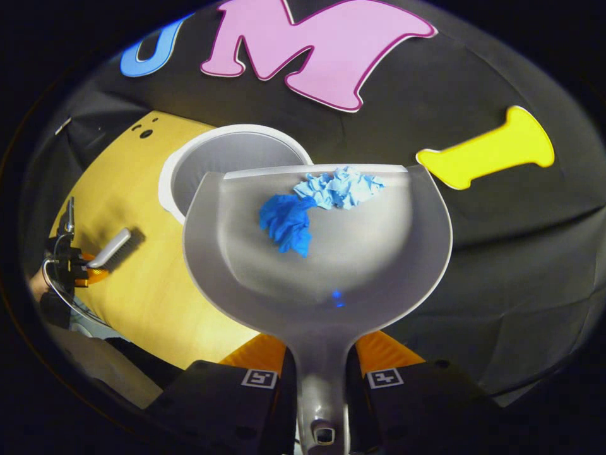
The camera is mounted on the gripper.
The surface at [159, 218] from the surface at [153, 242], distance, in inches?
2.5in
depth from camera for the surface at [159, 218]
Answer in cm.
38.7cm
